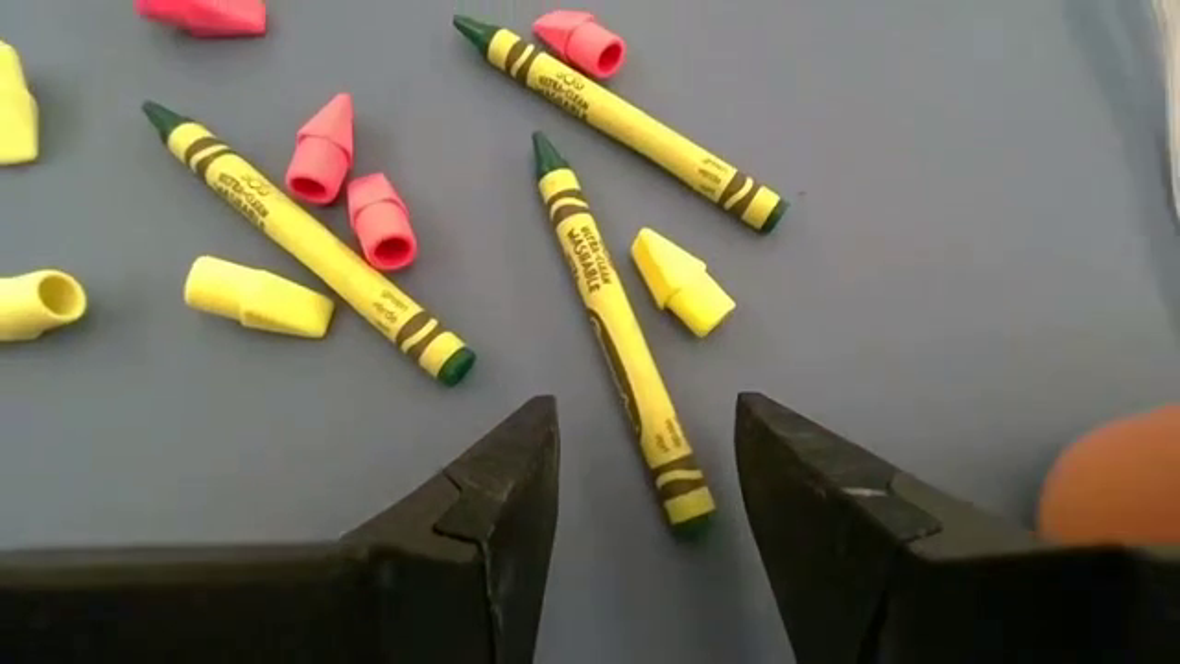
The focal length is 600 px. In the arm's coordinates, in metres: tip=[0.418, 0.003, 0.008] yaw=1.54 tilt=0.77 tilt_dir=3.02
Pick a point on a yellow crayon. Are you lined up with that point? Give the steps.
Yellow crayon: at (677, 476)
Spot straight below the gripper: (643, 443)
Offset right in the image ≈ 0.007 m
Offset up in the image ≈ -0.007 m
Image right, in the arm's axes = (cos(yaw), sin(yaw)) = (cos(1.54), sin(1.54)) = (0.031, 1.000)
Image up, in the arm's axes = (-sin(yaw), cos(yaw)) = (-1.000, 0.031)
Move = offset right · image right + offset up · image up = 0.007 · (0.031, 1.000) + (-0.007) · (-1.000, 0.031) = (0.007, 0.007) m
Goal = tip + move = (0.418, 0.003) + (0.007, 0.007) = (0.425, 0.010) m
Distance to move = √(0.007² + 0.007²) = 0.010 m
Lined up (within 0.02 m)? 0.010 < 0.02, so yes
